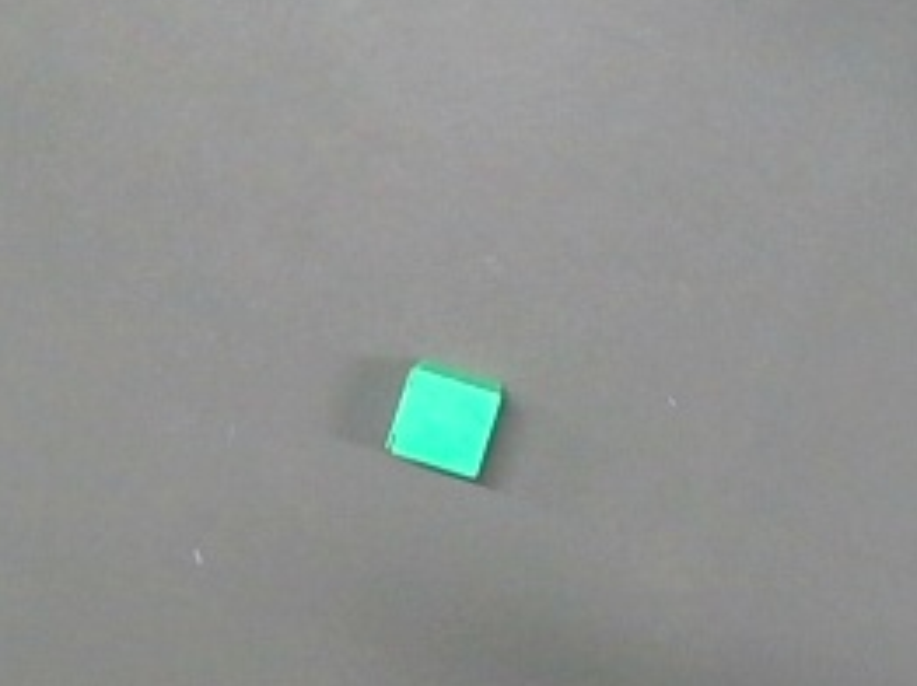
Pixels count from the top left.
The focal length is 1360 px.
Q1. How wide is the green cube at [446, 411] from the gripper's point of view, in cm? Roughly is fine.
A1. I'd put it at 4 centimetres.

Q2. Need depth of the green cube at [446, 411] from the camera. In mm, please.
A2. It's 551 millimetres away.

